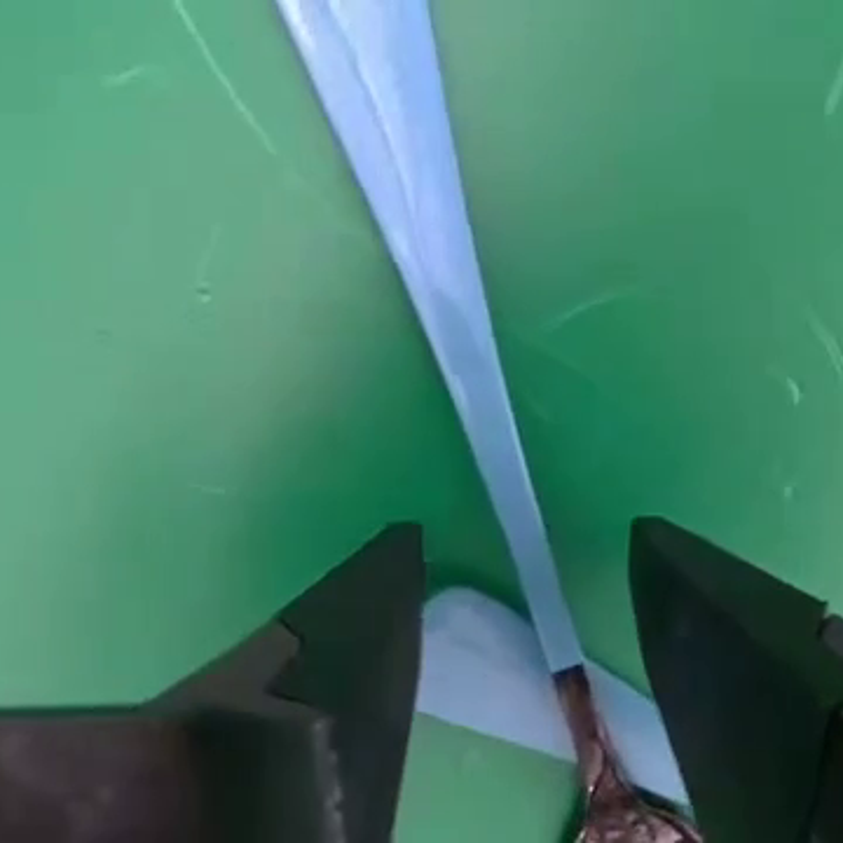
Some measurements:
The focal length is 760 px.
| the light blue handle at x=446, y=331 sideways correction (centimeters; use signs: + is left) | 1.1 |
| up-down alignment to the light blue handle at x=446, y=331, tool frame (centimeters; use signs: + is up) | 3.3 |
